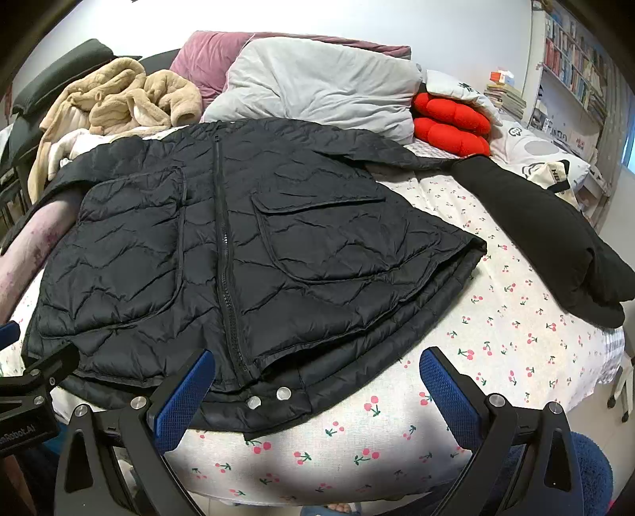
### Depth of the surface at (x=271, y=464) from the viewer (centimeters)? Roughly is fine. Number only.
14

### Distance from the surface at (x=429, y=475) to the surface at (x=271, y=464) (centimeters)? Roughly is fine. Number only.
12

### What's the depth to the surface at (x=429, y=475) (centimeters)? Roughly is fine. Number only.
13

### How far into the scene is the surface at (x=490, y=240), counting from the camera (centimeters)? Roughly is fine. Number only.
32

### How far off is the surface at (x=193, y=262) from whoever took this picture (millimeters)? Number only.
237

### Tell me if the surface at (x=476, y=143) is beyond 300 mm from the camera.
yes

